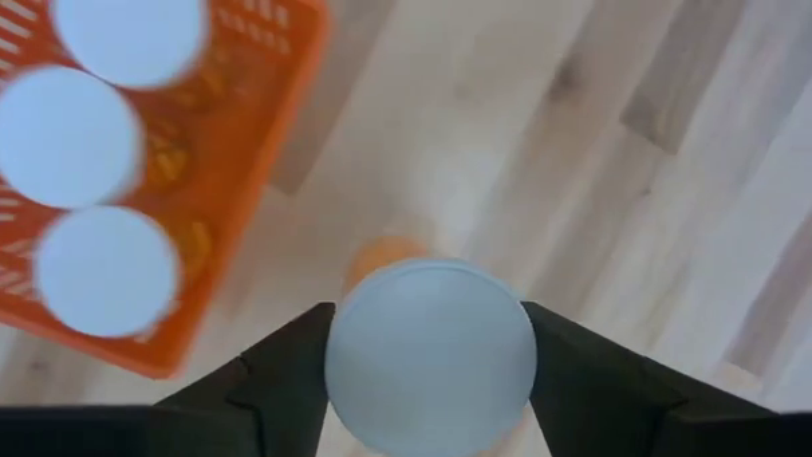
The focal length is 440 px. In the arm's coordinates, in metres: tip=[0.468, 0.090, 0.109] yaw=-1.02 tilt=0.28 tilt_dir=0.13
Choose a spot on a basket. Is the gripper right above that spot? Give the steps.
Basket: pixel (274, 31)
Where the gripper would land: (425, 317)
Error right in the image ≈ -0.048 m
Error up in the image ≈ 0.102 m
Image right, in the arm's axes = (cos(yaw), sin(yaw)) = (cos(-1.02), sin(-1.02)) = (0.523, -0.852)
Image up, in the arm's axes = (-sin(yaw), cos(yaw)) = (0.852, 0.523)
Move = error right × image right + error up × image up = -0.048 × (0.523, -0.852) + 0.102 × (0.852, 0.523) = (0.062, 0.094) m
Target = tip + move = (0.468, 0.090) + (0.062, 0.094) = (0.530, 0.184) m
Distance to move = √(0.062² + 0.094²) = 0.113 m
Lined up (within 0.02 m)? 0.113 ≥ 0.02, so no
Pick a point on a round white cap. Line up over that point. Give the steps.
Round white cap: pixel (63, 127)
Where the gripper would land: (425, 317)
Error right in the image ≈ -0.109 m
Error up in the image ≈ 0.053 m
Image right, in the arm's axes = (cos(yaw), sin(yaw)) = (cos(-1.02), sin(-1.02)) = (0.523, -0.852)
Image up, in the arm's axes = (-sin(yaw), cos(yaw)) = (0.852, 0.523)
Move = error right × image right + error up × image up = -0.109 × (0.523, -0.852) + 0.053 × (0.852, 0.523) = (-0.012, 0.121) m
Target = tip + move = (0.468, 0.090) + (-0.012, 0.121) = (0.456, 0.211) m
Distance to move = √((-0.012)² + 0.121²) = 0.122 m
Already lined up (within 0.02 m)? 0.122 ≥ 0.02, so no
